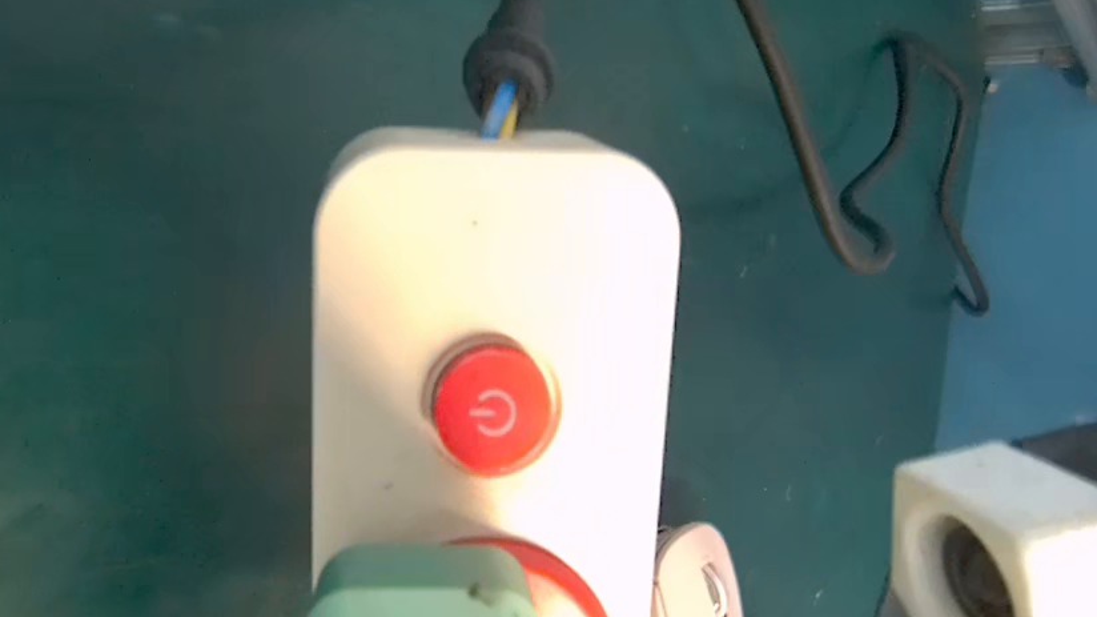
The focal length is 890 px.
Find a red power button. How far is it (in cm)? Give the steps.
Location: (494, 393)
Endpoints: (473, 347), (514, 471)
Apparent size = √((514 − 473)² + (471 − 347)²) = 131 px
Physical size ≈ 1.5 cm
Distance from the camera = focal length × physical size ÷ apparent size = 890 × 1.5 ÷ 131 = 10.2 cm
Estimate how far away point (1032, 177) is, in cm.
64.0
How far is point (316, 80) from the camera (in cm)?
20.5
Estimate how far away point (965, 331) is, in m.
0.66
